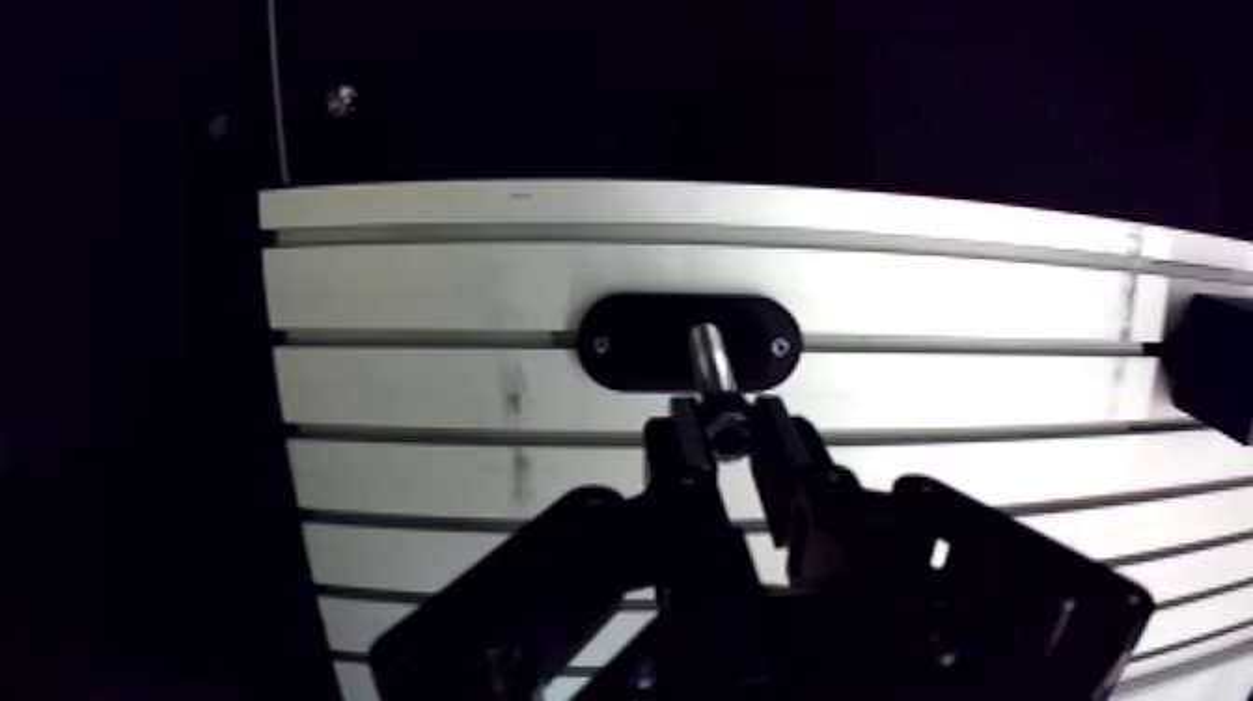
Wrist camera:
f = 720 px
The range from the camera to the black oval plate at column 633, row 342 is 12.7 in.
